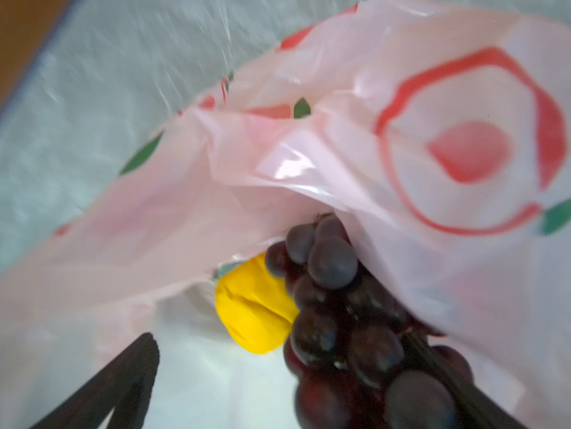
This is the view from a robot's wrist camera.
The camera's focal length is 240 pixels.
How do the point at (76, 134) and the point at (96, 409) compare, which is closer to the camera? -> point at (96, 409)
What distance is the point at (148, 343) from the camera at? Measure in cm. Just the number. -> 8.7
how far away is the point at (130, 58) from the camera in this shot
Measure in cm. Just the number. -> 26.8
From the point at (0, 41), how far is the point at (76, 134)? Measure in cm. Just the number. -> 16.3
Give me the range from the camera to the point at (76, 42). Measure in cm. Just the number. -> 27.6
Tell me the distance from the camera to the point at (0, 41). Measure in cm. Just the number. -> 28.6
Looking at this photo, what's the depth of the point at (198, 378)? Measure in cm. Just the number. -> 24.3
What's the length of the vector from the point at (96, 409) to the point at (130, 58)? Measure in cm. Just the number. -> 32.3
